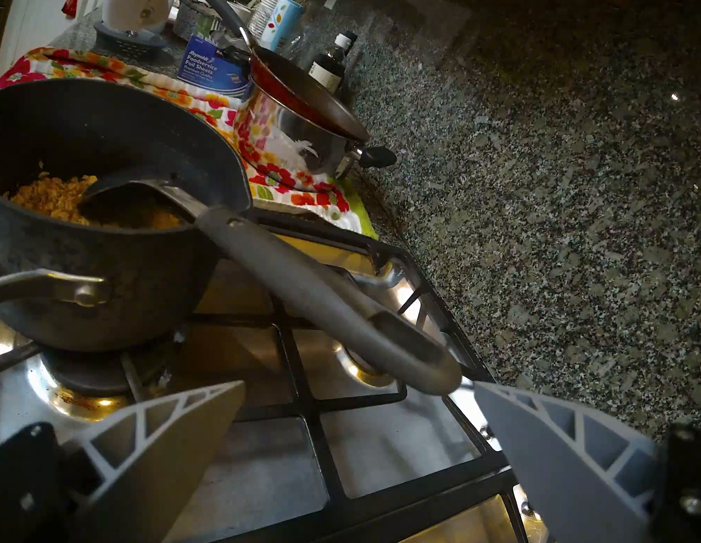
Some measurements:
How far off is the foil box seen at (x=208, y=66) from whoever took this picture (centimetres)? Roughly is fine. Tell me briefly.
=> Measured from the camera, the foil box seen at (x=208, y=66) is 56 centimetres away.
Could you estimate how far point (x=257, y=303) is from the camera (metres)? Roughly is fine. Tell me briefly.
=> From the lens, point (x=257, y=303) is about 0.28 metres away.
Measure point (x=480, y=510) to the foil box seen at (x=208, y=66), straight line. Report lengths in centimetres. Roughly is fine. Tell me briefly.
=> A string stretched from point (x=480, y=510) to the foil box seen at (x=208, y=66) would measure 73 centimetres.
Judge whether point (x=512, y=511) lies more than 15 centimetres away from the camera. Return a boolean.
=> true
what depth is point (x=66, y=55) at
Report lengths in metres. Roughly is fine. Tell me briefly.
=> Seen from the camera, point (x=66, y=55) lies at a depth of 0.43 metres.
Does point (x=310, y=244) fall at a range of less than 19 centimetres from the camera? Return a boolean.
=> false
